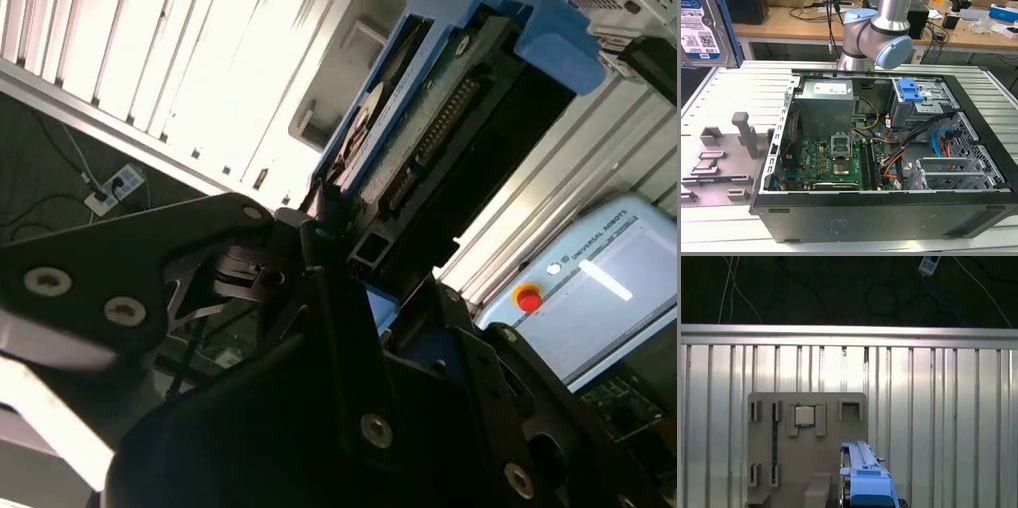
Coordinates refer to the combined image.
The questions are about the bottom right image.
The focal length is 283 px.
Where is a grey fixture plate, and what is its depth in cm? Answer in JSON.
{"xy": [766, 444], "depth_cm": 49.3}
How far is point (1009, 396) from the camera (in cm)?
51.0
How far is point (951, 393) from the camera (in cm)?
50.9
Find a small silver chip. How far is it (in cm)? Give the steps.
Position in the image: (804, 417)
Edge pixels: (804, 405), (804, 426)
Size in pixels = 426 − 405 = 21 px
Physical size ≈ 3.4 cm
Distance = focal length × physical size / size in pixels = 283 × 3.4 / 21 = 45.8 cm
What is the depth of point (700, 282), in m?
1.358
